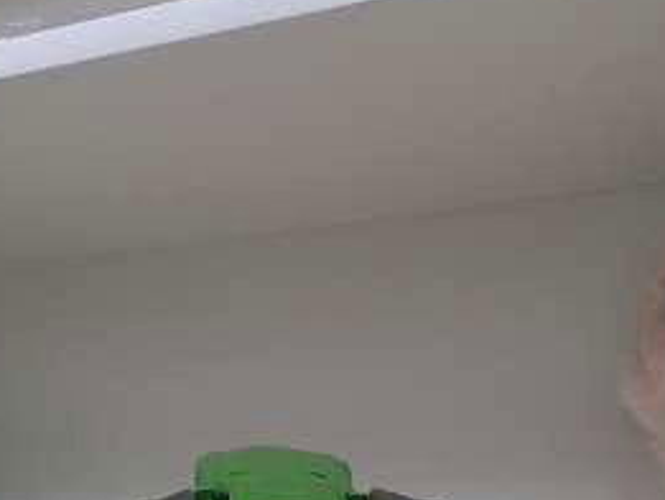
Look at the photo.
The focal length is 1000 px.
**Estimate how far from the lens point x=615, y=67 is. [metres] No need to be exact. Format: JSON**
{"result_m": 0.43}

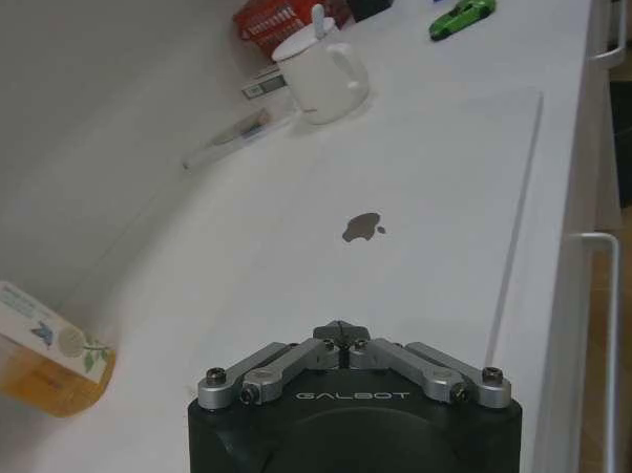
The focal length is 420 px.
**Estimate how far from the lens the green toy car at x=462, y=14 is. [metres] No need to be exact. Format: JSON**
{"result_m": 0.56}

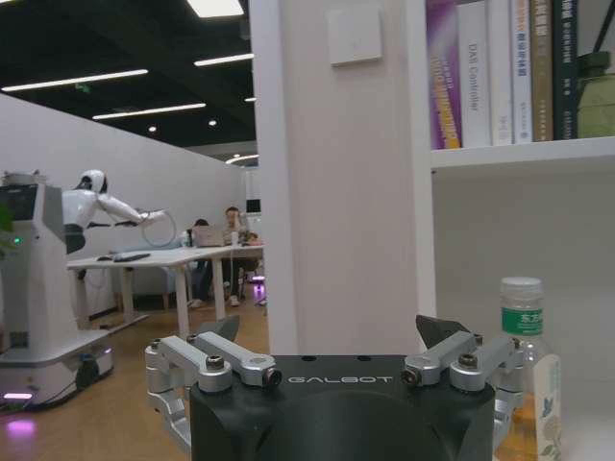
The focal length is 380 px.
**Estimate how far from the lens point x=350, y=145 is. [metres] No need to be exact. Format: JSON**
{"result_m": 0.65}

